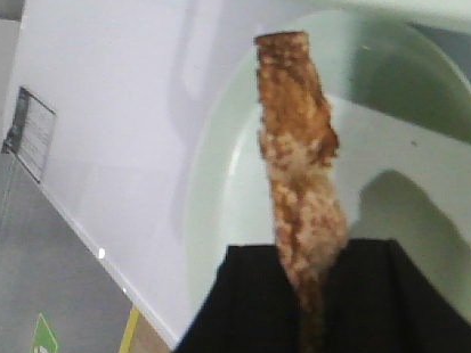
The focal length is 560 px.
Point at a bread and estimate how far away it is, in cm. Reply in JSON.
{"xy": [299, 142], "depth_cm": 11.8}
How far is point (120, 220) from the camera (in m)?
0.407
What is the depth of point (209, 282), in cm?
29.0
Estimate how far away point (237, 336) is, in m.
0.096
